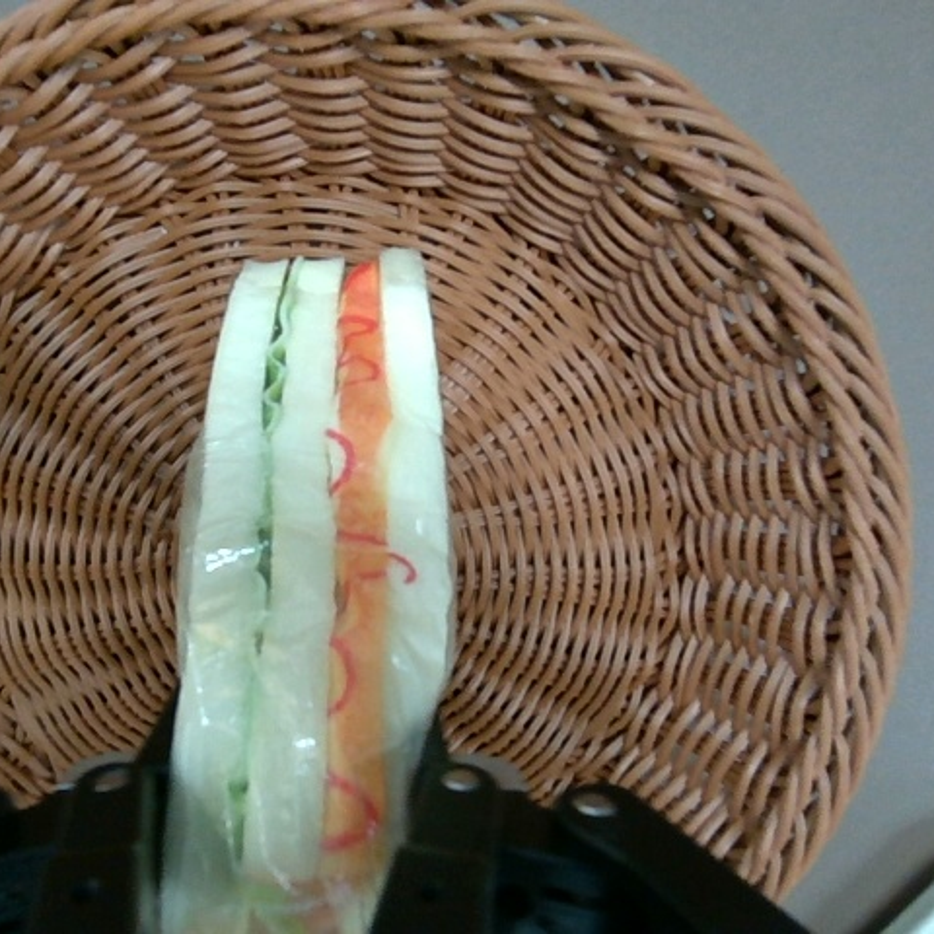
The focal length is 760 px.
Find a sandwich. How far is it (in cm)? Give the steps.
Location: (310, 584)
Edge pixels: (179, 586), (453, 600)
Span in pixels = √((453 - 179)² + (600 - 586)²) = 274 px
Actual span ≈ 5.0 cm
Distance = focal length × actual span / span in pixels = 760 × 5.0 / 274 = 13.9 cm
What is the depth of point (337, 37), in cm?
16.5
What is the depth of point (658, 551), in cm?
22.2
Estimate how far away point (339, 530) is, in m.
0.138
